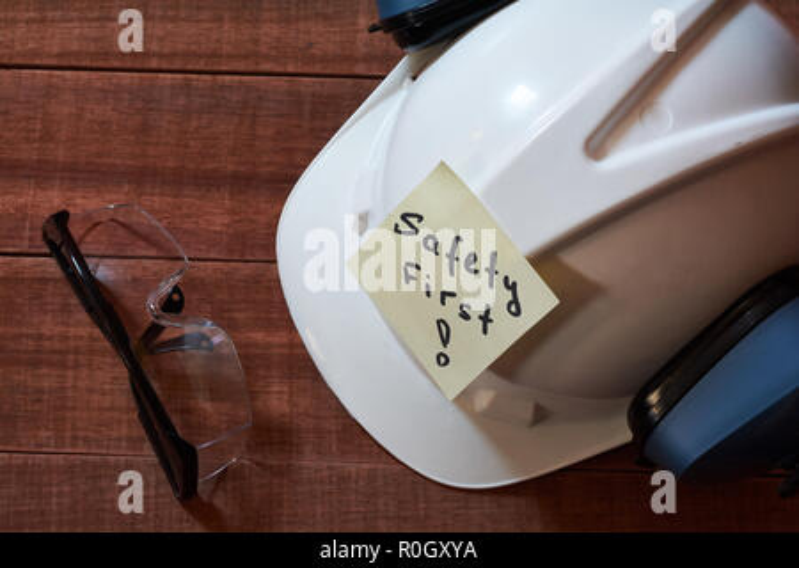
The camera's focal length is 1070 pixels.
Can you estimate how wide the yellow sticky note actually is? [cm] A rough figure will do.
Roughly 7cm.
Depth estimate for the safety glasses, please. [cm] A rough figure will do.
Roughly 54cm.
